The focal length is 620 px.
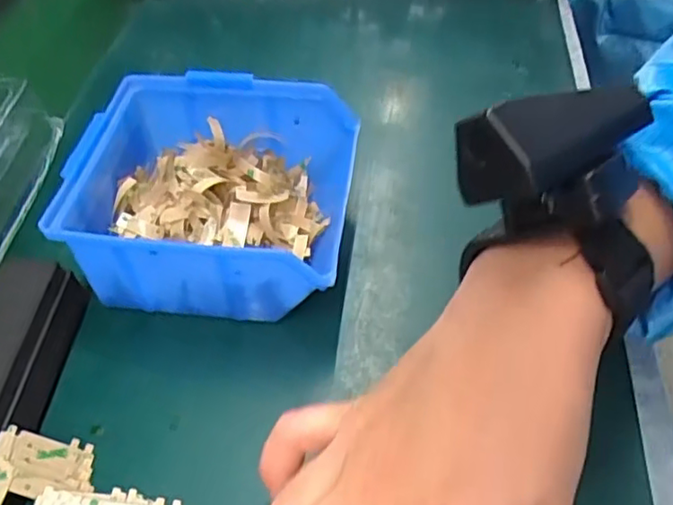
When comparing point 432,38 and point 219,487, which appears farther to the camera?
point 432,38

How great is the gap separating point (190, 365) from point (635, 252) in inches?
8.09

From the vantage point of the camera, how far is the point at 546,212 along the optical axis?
200 mm

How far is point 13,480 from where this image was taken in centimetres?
24.5

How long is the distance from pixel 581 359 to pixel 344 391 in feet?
0.427

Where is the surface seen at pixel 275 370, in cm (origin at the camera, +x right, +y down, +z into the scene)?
(-3.0, 5.8, 30.6)

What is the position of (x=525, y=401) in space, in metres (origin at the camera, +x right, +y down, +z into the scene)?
(0.059, 0.047, 0.194)

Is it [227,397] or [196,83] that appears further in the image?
[196,83]

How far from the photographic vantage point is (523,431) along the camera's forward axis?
190 mm

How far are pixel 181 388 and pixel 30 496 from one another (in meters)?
0.076

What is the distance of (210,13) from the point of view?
21.52 inches

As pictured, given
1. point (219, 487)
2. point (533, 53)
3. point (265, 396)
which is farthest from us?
point (533, 53)

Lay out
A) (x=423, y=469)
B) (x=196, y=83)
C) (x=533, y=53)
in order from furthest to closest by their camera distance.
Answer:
1. (x=533, y=53)
2. (x=196, y=83)
3. (x=423, y=469)

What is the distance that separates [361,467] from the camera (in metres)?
0.195

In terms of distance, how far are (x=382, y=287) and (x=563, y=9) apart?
1.141ft

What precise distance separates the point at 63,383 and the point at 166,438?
58 millimetres

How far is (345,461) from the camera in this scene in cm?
20.2

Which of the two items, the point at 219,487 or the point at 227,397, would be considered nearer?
the point at 219,487

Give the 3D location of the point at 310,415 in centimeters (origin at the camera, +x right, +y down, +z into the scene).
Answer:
(-0.9, 6.0, 22.8)

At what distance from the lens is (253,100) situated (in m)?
0.345

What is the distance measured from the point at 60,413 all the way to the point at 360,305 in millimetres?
151

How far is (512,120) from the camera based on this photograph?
190 mm

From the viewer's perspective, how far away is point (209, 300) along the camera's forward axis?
1.002 ft
